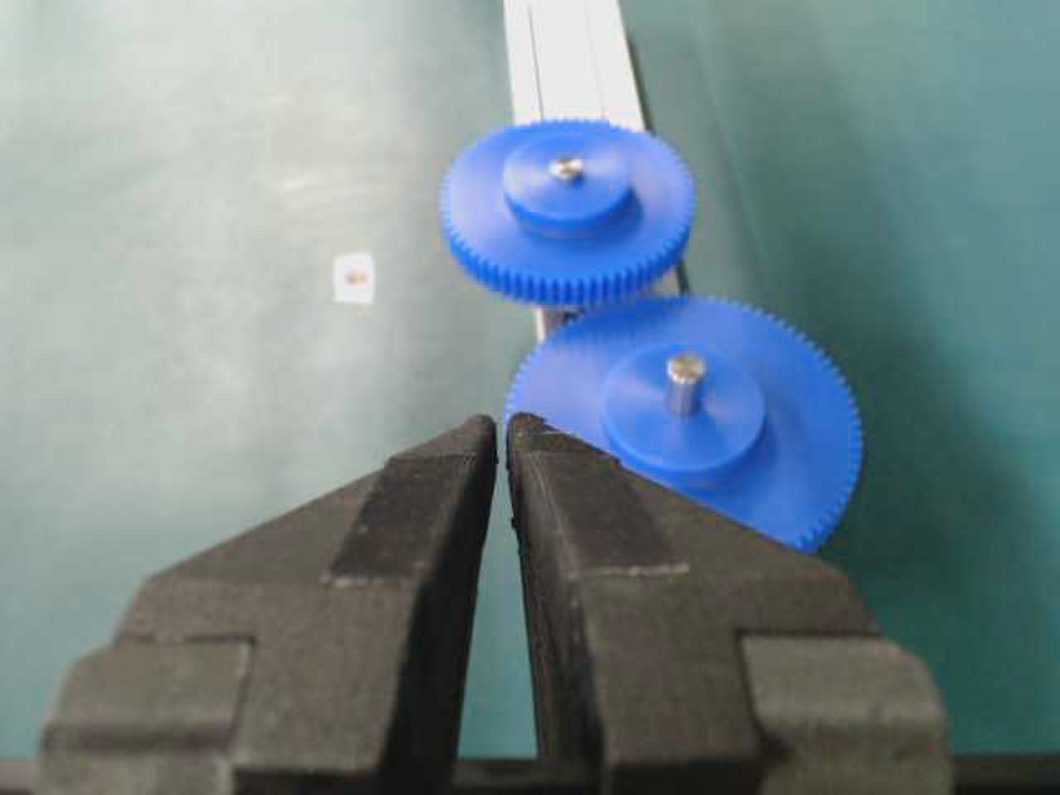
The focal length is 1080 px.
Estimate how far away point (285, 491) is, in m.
0.426
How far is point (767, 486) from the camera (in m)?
0.356
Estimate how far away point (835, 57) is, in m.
0.578
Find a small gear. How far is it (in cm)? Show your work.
Position in the image: (565, 214)
Edge pixels: (441, 213), (693, 213)
Span in the image = 693 - 441 = 252 px
True span ≈ 9.4 cm
Depth = focal length × true span / span in the image = 1080 × 9.4 / 252 = 40.3 cm
